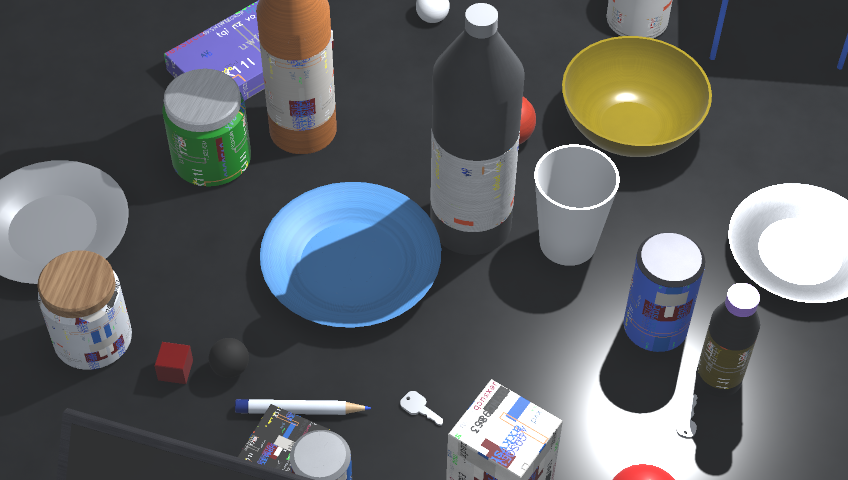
Query: How far back from the lens is the bowl near <636, 95>? Answer in a sentence.
Result: The depth is 1.75m.
Query: How far back from the lens is pixel <494, 53>? Answer in a sentence.
Result: The depth is 1.41m.
Query: How far back from the lens is pixel <656, 82>? Answer in a sentence.
Result: The depth is 1.74m.
Query: How far back from the lens is the cup near <576, 188>? Answer in a sentence.
Result: The depth is 1.60m.
Query: How far back from the lens is pixel <775, 171>? Answer in a sentence.
Result: The depth is 1.69m.
Query: How far back from the lens is pixel <357, 14>? Answer in a sentence.
Result: The depth is 1.83m.
Query: What's the depth to pixel <840, 289>? Answer in a sentence.
Result: The camera is 1.57m from pixel <840, 289>.
